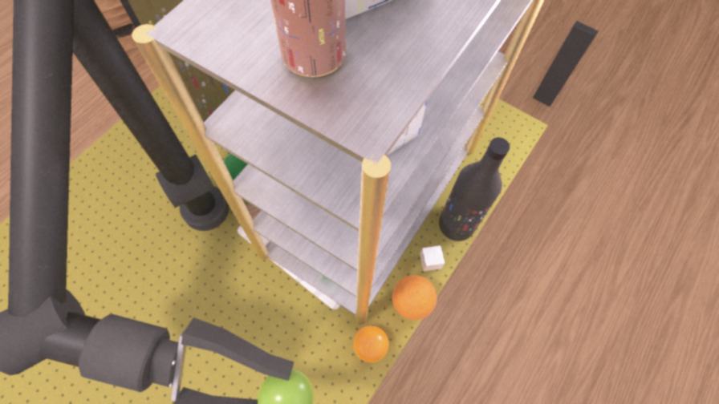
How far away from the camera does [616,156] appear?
2.127 m

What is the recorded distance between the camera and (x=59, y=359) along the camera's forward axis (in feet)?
1.637

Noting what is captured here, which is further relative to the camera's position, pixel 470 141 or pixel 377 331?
pixel 470 141

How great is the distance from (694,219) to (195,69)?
2.149 m

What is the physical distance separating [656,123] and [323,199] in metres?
2.312

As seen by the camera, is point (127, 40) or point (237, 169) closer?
point (237, 169)

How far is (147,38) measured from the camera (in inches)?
15.06

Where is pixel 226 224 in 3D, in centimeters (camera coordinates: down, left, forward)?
(4.7, 27.3, 93.3)

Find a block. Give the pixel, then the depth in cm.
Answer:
(432, 258), 87.1 cm

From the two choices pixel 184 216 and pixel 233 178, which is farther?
pixel 233 178

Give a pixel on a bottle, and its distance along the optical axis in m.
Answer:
[473,193], 0.750 m

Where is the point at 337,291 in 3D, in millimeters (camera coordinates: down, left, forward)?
(171, 42, 870)

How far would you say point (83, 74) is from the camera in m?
2.285

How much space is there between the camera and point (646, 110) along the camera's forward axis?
2.246m

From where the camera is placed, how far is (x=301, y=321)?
0.852 m

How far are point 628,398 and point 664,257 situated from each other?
61.9 cm

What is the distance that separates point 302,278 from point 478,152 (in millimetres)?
477

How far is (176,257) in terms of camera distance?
35.47 inches

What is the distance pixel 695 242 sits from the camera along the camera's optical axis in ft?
6.392
